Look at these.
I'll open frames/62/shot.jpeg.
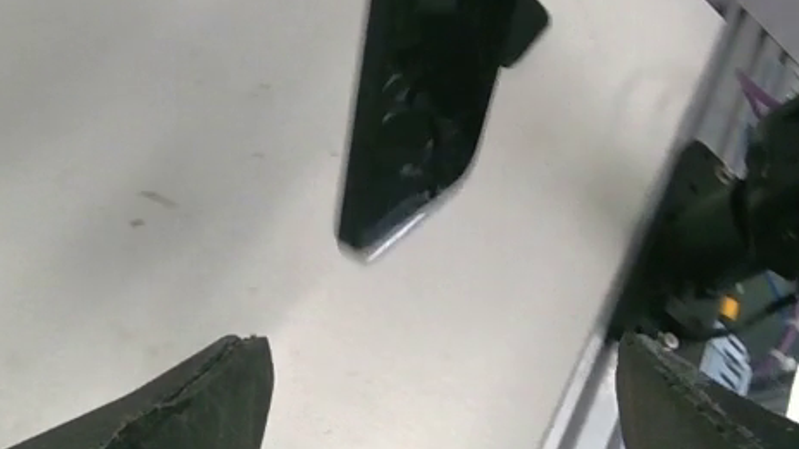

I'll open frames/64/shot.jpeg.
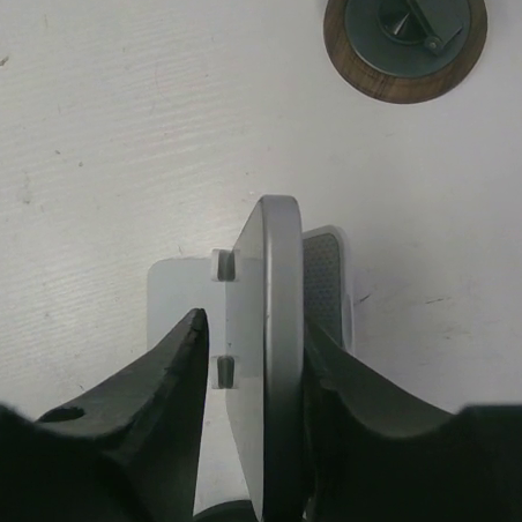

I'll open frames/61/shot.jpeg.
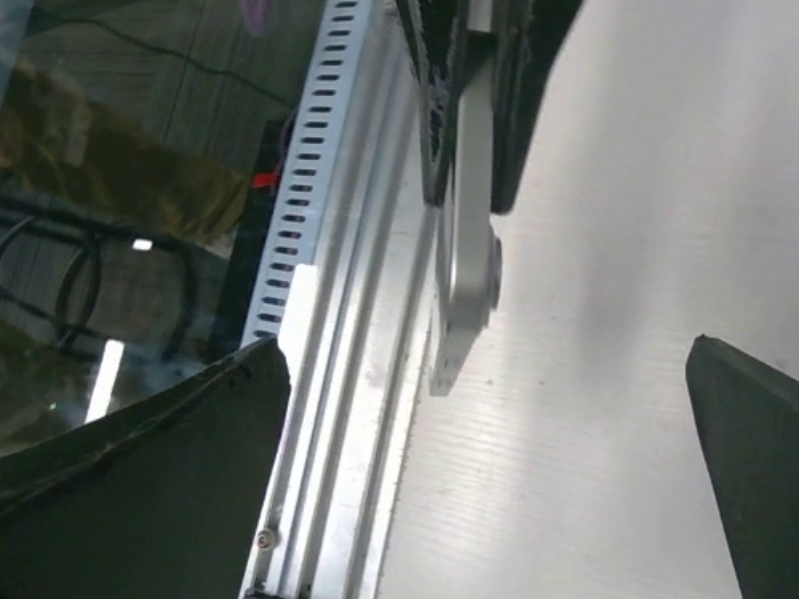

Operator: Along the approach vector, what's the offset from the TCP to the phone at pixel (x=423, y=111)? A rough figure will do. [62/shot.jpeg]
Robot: 3 inches.
